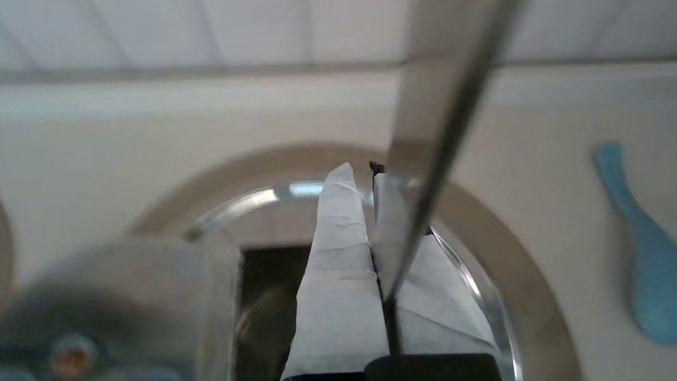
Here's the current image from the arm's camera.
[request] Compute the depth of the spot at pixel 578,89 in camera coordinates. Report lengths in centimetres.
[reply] 29.9
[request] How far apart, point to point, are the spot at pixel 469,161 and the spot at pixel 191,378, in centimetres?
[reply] 23.8
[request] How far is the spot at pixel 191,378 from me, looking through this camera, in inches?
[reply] 8.0
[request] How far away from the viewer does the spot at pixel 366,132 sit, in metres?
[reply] 0.296
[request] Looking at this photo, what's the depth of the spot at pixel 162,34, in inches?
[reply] 11.2
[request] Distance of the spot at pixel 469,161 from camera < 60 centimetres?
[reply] Yes
